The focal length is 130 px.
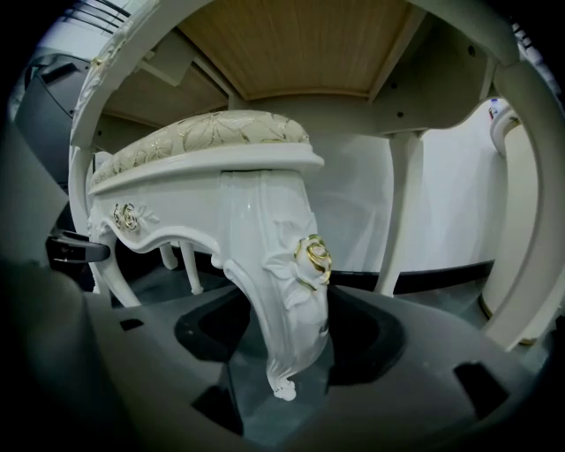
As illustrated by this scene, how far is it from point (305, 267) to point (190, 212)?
7.0 cm

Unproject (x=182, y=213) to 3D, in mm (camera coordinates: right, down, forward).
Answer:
(-61, -6, 67)

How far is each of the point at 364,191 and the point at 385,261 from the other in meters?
0.228

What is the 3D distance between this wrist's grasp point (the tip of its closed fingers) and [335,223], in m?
0.363

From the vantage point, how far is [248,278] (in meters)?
0.064

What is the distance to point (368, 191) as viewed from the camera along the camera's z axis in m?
0.379

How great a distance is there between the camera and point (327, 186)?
40.2 cm

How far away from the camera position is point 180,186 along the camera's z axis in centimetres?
6.4

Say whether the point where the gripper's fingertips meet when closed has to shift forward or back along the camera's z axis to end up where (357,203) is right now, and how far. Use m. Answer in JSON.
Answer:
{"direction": "forward", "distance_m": 0.289}

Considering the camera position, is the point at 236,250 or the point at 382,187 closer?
the point at 236,250

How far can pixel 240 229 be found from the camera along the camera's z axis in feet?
0.213

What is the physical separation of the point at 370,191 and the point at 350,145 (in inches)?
6.21

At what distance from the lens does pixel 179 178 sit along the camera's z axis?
0.063 metres

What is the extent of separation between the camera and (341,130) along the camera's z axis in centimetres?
28.6

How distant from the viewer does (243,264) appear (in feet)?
0.211

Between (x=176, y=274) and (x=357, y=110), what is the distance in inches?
35.87

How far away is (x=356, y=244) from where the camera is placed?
0.422 meters

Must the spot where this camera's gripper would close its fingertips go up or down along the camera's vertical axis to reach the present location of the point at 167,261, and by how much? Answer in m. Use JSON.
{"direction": "down", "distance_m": 0.137}

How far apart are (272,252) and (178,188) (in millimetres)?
65

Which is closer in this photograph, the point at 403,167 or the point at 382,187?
the point at 403,167

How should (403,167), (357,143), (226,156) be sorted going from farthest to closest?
(357,143), (403,167), (226,156)

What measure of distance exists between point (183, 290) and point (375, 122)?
826 mm

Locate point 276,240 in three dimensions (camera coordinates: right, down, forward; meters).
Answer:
(-0.004, 0.008, 0.064)

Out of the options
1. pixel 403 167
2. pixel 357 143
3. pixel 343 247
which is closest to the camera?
pixel 403 167

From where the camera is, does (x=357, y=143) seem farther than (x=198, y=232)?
Yes

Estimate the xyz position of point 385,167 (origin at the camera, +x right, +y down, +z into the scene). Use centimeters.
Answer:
(31.8, -17.9, 34.9)

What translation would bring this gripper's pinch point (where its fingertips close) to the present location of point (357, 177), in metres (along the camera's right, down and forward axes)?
(0.234, -0.195, 0.270)
